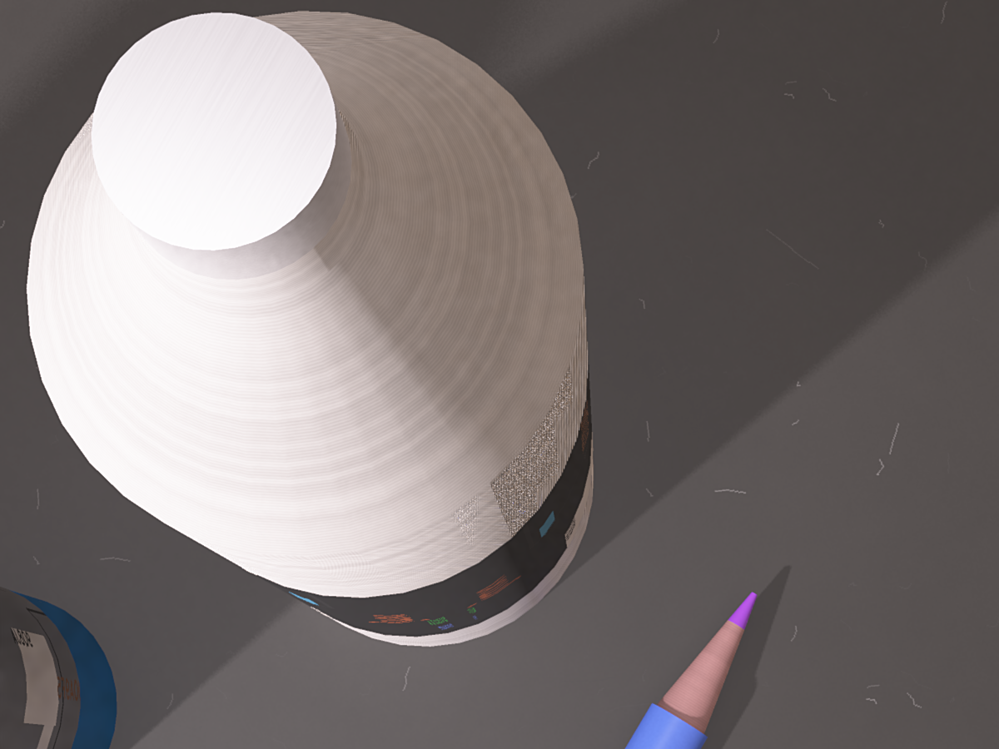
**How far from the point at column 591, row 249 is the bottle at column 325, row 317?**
Looks like 29.2 centimetres.

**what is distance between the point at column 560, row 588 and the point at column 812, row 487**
approx 7.1 centimetres

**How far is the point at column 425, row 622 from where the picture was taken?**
It's roughly 47.9 centimetres from the lens.

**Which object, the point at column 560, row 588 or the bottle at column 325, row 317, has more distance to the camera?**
My answer is the point at column 560, row 588.

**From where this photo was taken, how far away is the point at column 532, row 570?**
48.4 centimetres.

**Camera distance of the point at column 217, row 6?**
Roughly 59.5 centimetres from the viewpoint.

